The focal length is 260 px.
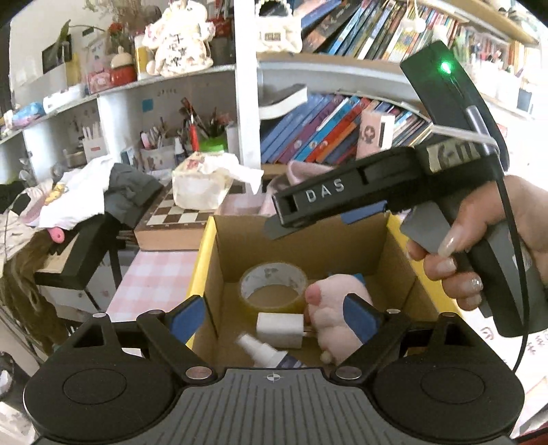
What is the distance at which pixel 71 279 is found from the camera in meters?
0.366

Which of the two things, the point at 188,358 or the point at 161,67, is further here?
the point at 161,67

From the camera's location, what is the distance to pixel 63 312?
2.890 ft

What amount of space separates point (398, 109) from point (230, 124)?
44.7cm

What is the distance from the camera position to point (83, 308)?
94.8 cm

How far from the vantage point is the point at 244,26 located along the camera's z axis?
382 millimetres

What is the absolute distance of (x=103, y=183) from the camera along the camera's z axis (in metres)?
0.468

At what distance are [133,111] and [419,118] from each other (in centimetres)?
88.5

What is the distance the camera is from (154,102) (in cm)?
71.8

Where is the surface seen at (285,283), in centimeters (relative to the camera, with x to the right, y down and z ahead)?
(1.5, 6.7, 36.0)

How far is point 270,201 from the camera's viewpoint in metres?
0.490

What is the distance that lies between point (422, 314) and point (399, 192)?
6.78 inches

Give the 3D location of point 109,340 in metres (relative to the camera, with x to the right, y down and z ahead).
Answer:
(-0.055, 0.034, 0.067)

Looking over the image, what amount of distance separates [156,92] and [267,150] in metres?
0.472

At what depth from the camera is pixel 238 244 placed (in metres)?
0.326

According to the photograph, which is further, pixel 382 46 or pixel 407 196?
pixel 382 46

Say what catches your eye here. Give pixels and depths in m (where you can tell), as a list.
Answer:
- spray bottle [264,353]
- white block [279,329]: 0.259 m
- yellow box [202,270]: 0.237 m

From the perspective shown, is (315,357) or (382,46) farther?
(382,46)
